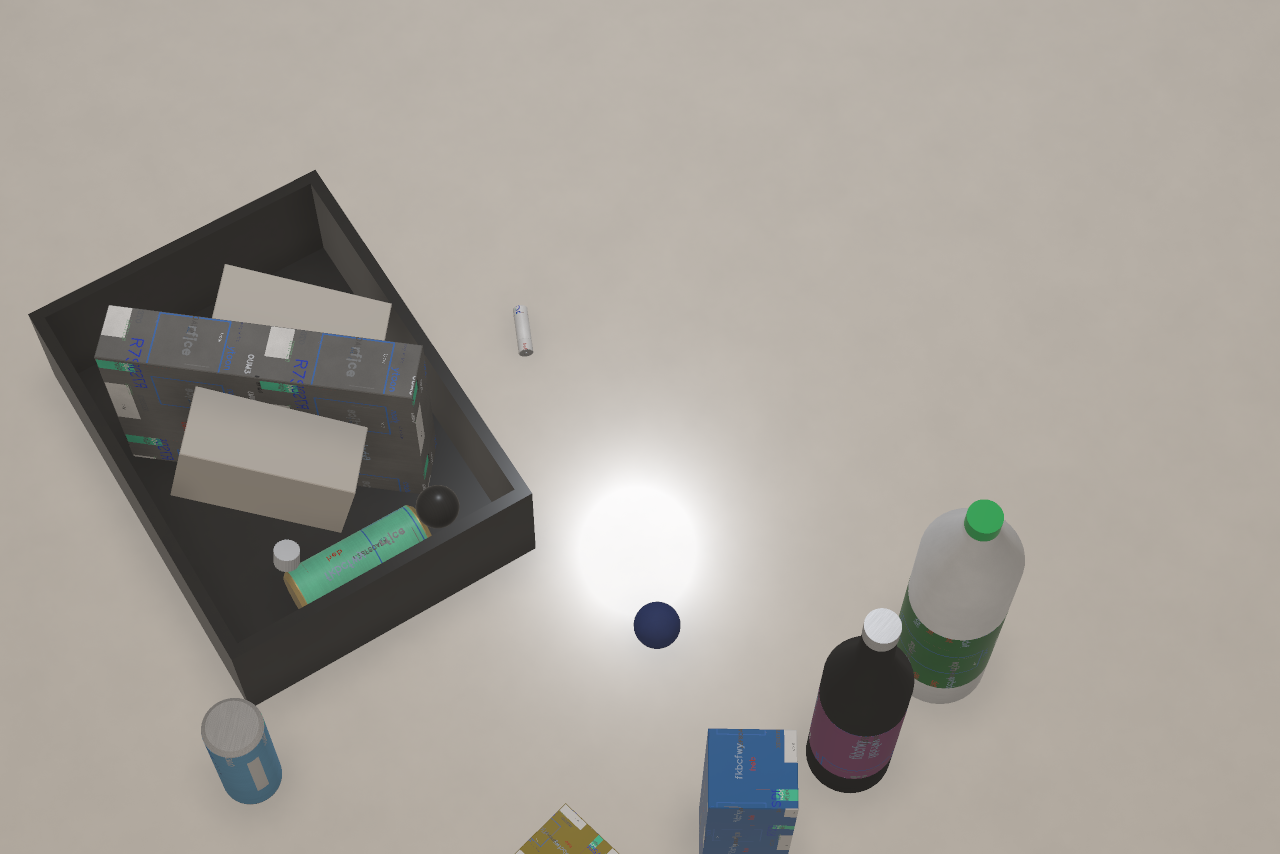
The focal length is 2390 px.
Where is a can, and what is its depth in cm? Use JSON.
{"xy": [241, 750], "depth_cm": 199.8}
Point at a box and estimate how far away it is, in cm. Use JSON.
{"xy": [273, 373], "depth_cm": 208.3}
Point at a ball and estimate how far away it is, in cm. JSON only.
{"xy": [657, 625], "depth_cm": 215.2}
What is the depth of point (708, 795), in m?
1.911
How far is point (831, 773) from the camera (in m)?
2.094
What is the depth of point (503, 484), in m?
2.157
